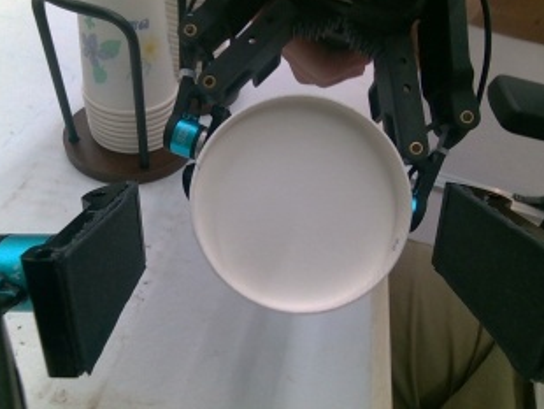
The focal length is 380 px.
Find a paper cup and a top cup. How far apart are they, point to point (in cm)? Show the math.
Paper cup: pixel (302, 199), depth ~ 10.3 cm
Top cup: pixel (116, 93), depth ~ 26.2 cm
Gap across the image ~ 13.0 cm
Depth gap = 26.2 - 10.3 = 15.9 cm
Straight-line distance = sqrt(gap across the image**2 + depth gap**2) = sqrt(13.0**2 + 15.9**2) = 20.5 cm
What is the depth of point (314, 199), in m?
0.103
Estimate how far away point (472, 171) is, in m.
1.383
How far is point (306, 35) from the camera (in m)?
0.156
